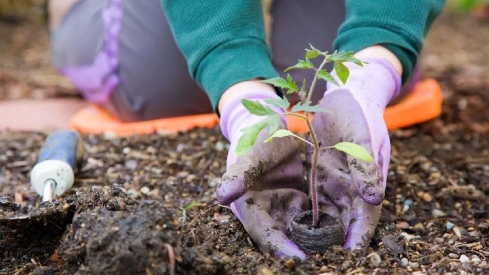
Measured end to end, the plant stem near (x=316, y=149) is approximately 0.128 metres.
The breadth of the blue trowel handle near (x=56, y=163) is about 0.035 metres.
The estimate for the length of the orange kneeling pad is 0.443 metres.
